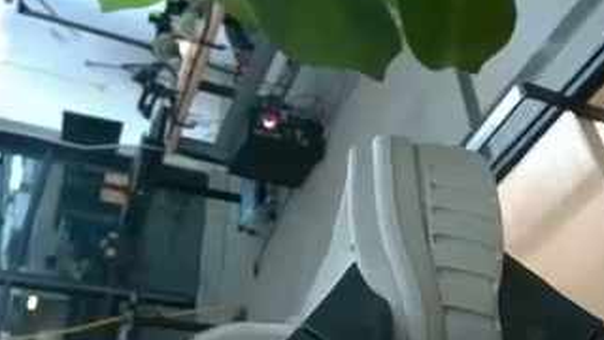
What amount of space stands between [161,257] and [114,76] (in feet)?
4.900

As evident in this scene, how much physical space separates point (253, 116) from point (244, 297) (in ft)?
5.231

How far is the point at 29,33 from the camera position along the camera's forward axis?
533.4cm

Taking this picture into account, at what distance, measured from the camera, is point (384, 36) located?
10.1 centimetres

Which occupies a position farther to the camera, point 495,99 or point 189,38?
point 189,38

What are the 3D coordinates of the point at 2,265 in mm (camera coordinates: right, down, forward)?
(-2264, 730, 5048)

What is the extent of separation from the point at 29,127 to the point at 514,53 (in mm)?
4389

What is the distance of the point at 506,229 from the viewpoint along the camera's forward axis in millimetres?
321

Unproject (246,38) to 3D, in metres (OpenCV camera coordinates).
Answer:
(-0.301, -0.743, 3.545)

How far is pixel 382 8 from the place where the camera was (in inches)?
3.80

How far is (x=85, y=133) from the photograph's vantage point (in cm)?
424.5

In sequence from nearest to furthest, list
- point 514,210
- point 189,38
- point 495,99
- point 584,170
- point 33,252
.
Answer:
1. point 584,170
2. point 514,210
3. point 495,99
4. point 189,38
5. point 33,252

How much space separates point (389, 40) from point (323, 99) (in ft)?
11.992

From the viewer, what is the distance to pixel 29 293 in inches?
195.92

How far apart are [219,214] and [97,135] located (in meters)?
1.447

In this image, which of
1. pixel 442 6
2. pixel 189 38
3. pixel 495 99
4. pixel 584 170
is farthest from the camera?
pixel 189 38

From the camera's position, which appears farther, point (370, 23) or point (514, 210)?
point (514, 210)

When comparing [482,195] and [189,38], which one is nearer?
[482,195]

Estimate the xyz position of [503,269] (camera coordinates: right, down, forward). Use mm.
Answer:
(31, 15, 91)

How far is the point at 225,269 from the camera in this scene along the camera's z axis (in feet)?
17.284

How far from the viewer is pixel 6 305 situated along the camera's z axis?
491.8cm

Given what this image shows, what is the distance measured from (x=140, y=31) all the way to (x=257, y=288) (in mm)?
2019

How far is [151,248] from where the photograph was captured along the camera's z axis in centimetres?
525.4
